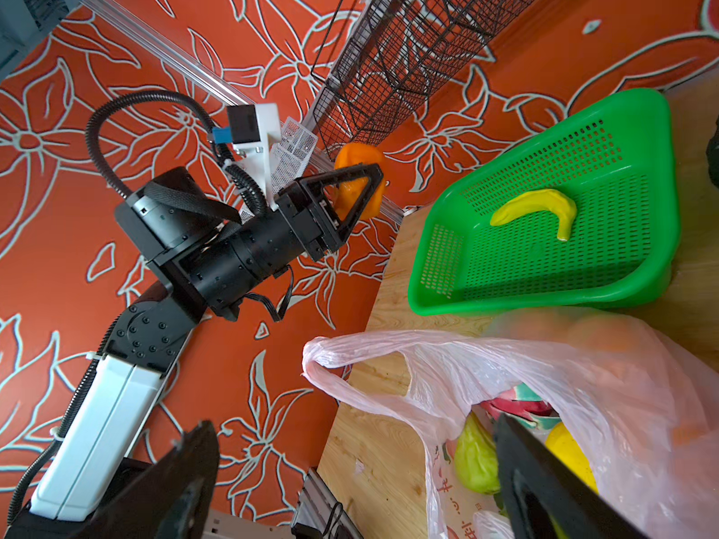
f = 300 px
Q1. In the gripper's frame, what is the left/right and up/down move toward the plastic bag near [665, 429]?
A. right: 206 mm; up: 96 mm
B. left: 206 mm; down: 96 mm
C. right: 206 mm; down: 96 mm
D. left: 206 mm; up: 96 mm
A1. C. right: 206 mm; down: 96 mm

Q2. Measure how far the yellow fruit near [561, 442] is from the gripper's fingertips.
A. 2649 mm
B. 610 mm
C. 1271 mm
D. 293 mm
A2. D. 293 mm

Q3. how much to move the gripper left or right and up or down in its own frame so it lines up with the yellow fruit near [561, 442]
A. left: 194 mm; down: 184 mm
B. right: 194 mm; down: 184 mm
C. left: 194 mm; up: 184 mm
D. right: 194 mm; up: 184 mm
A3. B. right: 194 mm; down: 184 mm

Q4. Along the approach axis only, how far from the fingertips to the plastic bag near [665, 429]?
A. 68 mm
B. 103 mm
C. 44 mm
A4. A. 68 mm

